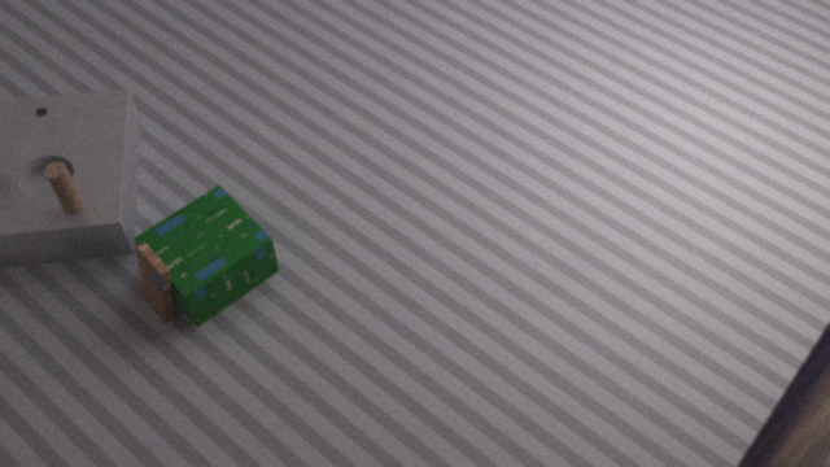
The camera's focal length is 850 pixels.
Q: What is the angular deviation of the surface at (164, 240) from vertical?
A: 90 deg
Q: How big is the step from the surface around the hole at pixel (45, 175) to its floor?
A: 0.016 m
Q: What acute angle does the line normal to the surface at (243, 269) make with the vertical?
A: 90 deg
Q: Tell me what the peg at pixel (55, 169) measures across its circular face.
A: 0.019 m
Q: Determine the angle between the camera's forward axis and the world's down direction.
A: 36 deg
